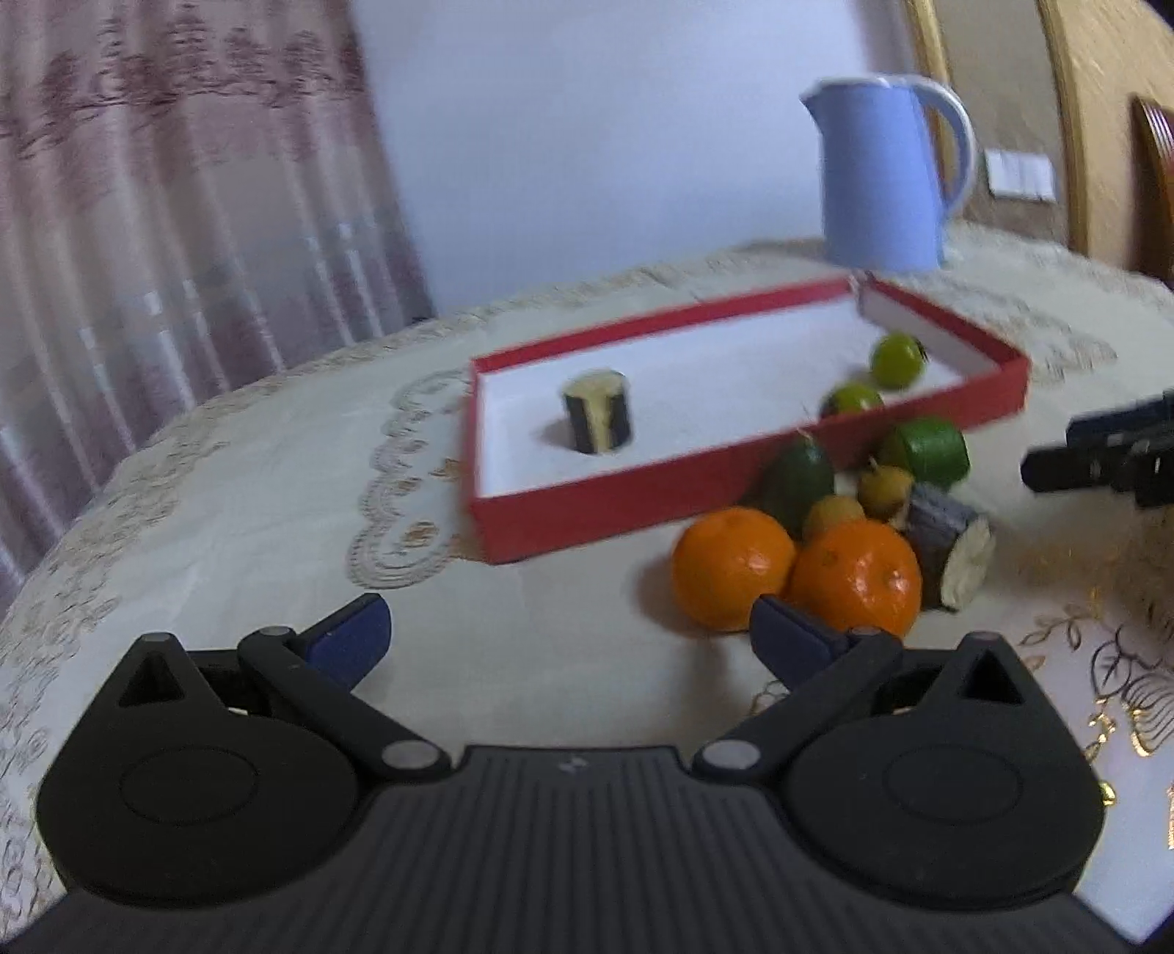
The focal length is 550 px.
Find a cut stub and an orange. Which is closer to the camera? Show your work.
Cut stub: pixel (596, 398), depth ≈ 27.8 cm
Orange: pixel (735, 555), depth ≈ 16.8 cm
Compare the depths: 16.8 < 27.8
Closer to the camera: orange
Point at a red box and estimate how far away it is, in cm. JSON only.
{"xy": [527, 521], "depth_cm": 22.4}
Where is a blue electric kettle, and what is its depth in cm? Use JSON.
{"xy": [886, 213], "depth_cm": 48.8}
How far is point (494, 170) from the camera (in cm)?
114.2
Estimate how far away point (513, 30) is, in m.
0.941
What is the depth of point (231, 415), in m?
0.532
